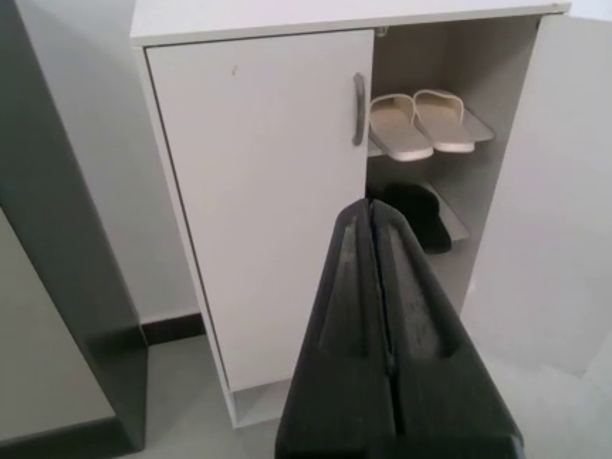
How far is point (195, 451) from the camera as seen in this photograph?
853 mm

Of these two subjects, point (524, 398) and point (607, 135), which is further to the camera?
point (524, 398)

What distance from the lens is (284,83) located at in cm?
48.5

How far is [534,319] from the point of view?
2.491 feet

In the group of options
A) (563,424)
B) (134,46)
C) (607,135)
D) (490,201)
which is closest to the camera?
(134,46)

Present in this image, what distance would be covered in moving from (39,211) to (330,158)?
35.2 cm

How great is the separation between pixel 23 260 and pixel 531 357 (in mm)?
791

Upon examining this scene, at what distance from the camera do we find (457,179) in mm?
794

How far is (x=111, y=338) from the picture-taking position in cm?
77.5

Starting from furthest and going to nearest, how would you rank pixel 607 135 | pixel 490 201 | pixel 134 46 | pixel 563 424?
pixel 563 424, pixel 490 201, pixel 607 135, pixel 134 46

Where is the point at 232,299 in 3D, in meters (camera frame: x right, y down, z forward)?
(-0.102, 0.096, 0.657)

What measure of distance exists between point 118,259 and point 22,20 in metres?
0.42

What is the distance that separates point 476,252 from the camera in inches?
29.27

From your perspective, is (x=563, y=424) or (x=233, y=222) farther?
(x=563, y=424)

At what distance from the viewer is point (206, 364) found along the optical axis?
39.05 inches

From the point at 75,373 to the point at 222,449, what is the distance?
316 millimetres

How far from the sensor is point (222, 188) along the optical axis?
0.54 meters

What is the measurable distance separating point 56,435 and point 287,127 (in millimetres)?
627

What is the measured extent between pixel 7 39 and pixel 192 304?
0.59m

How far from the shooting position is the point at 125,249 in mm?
883

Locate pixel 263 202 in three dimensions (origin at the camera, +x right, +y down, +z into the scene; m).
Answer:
(-0.051, -0.032, 0.570)

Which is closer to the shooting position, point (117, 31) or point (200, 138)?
point (200, 138)

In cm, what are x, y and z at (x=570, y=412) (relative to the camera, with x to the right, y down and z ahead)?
(51.6, 35.9, 88.4)
